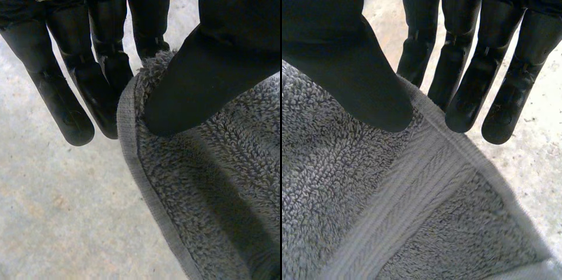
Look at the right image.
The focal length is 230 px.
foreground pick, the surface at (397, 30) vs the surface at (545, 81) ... the surface at (545, 81)
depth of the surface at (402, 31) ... 77.4 centimeters
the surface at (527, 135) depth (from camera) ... 54.6 centimeters
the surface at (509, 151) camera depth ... 54.8 centimeters
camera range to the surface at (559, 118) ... 53.3 centimeters
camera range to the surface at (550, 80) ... 56.8 centimeters
